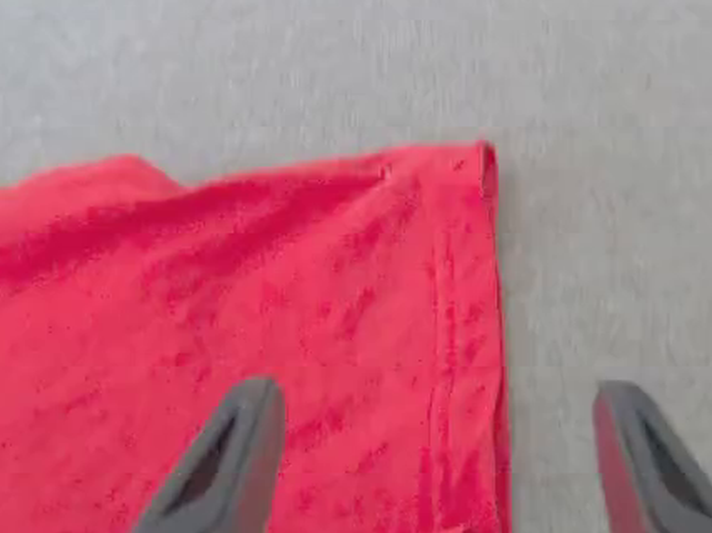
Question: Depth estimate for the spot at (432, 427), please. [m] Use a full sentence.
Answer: The spot at (432, 427) lies at roughly 0.207 meters from the camera.

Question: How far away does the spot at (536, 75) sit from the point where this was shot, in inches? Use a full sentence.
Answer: From the lens, the spot at (536, 75) is about 11.7 inches away.

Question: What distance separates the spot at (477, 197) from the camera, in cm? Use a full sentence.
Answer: In camera coordinates, the spot at (477, 197) has a depth of 25.0 centimeters.

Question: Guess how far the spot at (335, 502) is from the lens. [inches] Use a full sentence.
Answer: The spot at (335, 502) is at a depth of 7.9 inches.

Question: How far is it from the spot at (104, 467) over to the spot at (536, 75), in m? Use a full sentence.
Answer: The 3D distance between the spot at (104, 467) and the spot at (536, 75) comes to 0.195 meters.

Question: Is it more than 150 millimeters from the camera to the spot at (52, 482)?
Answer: yes

